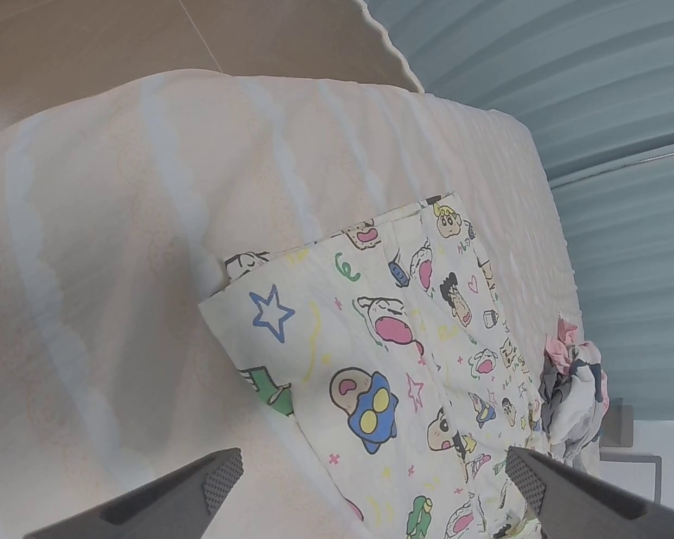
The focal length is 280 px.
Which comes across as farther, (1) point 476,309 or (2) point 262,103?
(1) point 476,309

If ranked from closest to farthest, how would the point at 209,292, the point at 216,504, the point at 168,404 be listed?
1. the point at 216,504
2. the point at 168,404
3. the point at 209,292

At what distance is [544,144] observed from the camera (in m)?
1.033

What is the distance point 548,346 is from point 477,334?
35.0 centimetres

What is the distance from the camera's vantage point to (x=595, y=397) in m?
0.438

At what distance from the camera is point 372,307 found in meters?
0.185

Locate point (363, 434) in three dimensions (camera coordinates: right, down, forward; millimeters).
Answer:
(14, 97, 147)

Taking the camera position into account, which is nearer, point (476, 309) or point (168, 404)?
point (168, 404)

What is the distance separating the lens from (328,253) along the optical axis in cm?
17.8

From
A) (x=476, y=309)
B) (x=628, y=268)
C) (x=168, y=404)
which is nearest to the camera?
(x=168, y=404)

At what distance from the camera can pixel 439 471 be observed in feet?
0.603

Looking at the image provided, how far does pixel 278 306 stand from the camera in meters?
0.143

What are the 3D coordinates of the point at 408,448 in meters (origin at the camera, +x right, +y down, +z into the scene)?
(0.048, 0.125, 0.167)

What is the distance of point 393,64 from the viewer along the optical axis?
127.7 cm

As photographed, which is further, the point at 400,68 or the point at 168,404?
the point at 400,68

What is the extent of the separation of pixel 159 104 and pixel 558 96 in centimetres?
144.3

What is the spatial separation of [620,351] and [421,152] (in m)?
1.770

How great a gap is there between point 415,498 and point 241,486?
137 mm

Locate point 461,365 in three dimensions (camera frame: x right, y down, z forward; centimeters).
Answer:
(12.3, 9.4, 25.0)

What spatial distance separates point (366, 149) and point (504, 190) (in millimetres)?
384

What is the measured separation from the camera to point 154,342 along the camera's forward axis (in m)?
0.114

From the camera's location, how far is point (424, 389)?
190mm

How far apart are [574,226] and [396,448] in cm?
145.2
